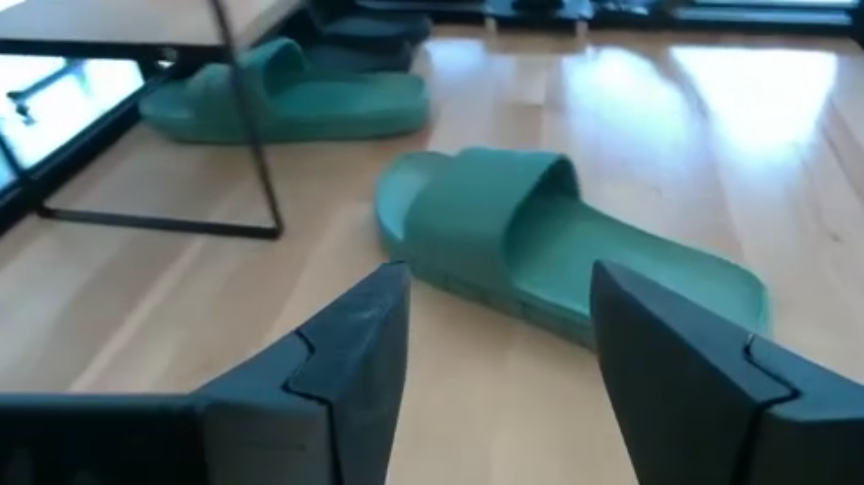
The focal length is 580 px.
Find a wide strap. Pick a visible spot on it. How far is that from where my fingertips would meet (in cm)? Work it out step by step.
Where the fingertips would meet: at (490, 291), depth ≈ 11.0 cm
Wide strap: at (473, 196), depth ≈ 34.6 cm
Ahead = object depth - fingertip depth = 34.6 - 11.0 = 23.6 cm
Right of the fingertips ≈ 1.2 cm
Down from the fingertips ≈ -1.6 cm
Distance = sqrt(ahead^2 + right^2 + down^2) = sqrt(23.6^2 + 1.2^2 + (-1.6)^2) = 23.7 cm
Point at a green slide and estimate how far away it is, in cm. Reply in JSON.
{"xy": [496, 235], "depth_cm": 32.2}
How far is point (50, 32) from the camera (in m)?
0.342
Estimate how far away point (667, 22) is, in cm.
68.0
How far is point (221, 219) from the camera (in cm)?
42.9
